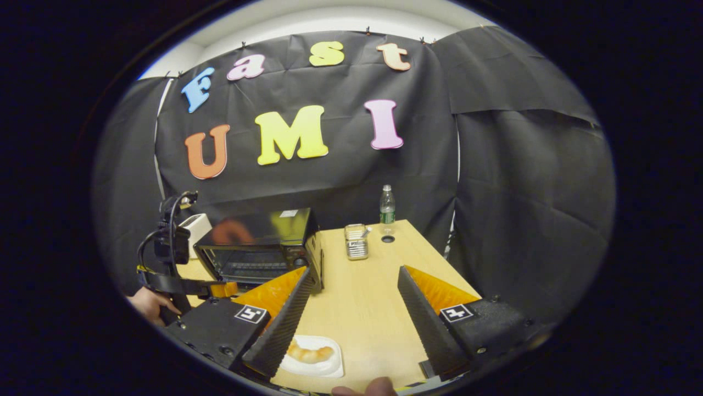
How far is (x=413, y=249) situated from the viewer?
22.28 inches

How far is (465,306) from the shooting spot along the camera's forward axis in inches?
2.47

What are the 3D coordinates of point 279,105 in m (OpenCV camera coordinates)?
(-0.370, -0.559, 0.713)

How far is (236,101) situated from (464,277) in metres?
1.804

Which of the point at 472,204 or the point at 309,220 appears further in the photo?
the point at 472,204

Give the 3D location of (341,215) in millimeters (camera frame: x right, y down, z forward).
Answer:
(-53, 77, 902)

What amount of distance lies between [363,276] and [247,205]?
709mm

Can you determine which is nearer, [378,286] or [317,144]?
[378,286]

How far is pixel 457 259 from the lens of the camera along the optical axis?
3.114ft

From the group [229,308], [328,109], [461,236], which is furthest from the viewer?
[461,236]

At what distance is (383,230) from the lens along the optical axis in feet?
2.282

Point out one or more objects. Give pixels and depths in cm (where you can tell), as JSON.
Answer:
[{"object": "oven", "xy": [258, 247], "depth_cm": 34.3}, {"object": "metal container", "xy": [357, 241], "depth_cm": 57.8}, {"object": "white plate", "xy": [329, 367]}, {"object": "plastic bottle", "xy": [387, 206], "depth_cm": 69.8}, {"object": "tabletop", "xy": [388, 238], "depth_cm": 65.3}]

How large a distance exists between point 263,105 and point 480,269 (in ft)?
5.169

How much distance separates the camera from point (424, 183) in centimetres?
91.8

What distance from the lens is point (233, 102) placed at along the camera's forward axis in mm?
628

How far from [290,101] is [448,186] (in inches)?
40.97

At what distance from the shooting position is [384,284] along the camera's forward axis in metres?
0.430

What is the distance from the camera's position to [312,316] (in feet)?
1.085
